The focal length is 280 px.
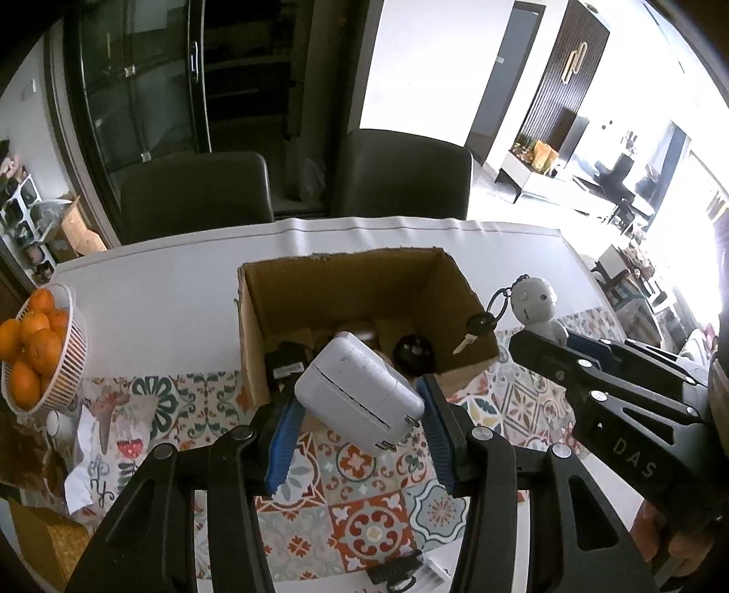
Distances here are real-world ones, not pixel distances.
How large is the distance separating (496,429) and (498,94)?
3.53m

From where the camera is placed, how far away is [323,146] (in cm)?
136.4

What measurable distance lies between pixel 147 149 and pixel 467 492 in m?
1.68

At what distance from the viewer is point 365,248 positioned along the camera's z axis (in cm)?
51.8

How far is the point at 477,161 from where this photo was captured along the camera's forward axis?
2.71m

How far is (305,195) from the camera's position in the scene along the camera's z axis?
5.261 feet

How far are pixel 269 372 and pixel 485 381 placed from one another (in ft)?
1.05

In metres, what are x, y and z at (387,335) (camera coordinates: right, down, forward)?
(0.038, 0.036, 0.409)

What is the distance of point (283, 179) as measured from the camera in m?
1.75

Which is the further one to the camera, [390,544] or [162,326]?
[162,326]

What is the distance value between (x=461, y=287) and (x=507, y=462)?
26.3 cm

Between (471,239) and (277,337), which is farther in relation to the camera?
(471,239)

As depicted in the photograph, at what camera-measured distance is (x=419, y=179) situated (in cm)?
69.9

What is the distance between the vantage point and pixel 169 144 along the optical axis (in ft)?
3.22

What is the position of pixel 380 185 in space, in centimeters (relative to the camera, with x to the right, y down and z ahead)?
(5.0, -33.2, 69.4)

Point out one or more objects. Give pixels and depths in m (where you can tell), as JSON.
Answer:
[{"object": "white power adapter", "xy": [358, 395], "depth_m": 0.093}, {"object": "key", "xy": [476, 331]}, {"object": "open cardboard box", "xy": [438, 283], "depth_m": 0.347}, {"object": "printed cloth", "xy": [120, 433]}]

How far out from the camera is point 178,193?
463mm

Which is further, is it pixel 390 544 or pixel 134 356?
pixel 134 356
